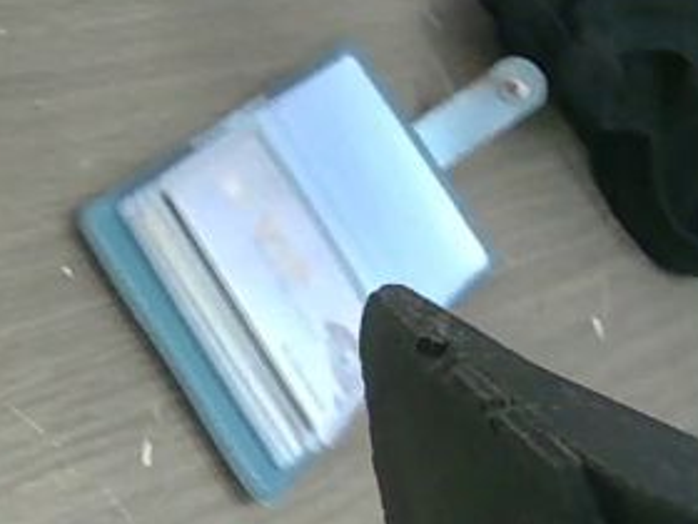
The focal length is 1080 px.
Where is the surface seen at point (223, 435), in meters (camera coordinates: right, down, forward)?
(-0.038, 0.051, 0.321)

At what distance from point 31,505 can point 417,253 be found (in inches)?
6.91

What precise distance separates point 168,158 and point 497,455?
0.846 ft

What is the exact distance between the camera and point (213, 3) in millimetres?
382

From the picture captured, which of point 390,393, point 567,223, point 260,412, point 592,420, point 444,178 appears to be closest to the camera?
point 592,420

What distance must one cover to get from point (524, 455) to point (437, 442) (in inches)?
0.99

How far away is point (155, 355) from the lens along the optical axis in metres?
0.32

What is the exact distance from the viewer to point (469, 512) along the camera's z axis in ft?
0.36

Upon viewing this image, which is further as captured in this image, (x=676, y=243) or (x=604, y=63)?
(x=676, y=243)

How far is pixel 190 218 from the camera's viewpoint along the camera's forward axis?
324 mm

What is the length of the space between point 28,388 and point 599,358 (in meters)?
0.26

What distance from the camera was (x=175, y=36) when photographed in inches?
14.40

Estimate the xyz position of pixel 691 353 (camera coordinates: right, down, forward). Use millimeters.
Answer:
(146, 39, 521)

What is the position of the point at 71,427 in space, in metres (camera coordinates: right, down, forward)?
(-0.078, 0.047, 0.297)

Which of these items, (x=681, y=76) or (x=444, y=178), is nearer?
(x=444, y=178)

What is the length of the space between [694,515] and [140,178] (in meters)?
0.27

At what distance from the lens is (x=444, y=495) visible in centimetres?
11.8

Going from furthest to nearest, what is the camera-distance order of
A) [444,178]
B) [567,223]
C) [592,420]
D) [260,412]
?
[567,223] → [444,178] → [260,412] → [592,420]

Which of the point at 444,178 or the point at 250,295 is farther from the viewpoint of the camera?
the point at 444,178

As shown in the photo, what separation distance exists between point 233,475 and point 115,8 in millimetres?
156

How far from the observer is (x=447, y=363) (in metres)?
0.12

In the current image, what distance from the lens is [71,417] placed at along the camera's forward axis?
0.30 metres

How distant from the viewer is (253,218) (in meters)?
0.34
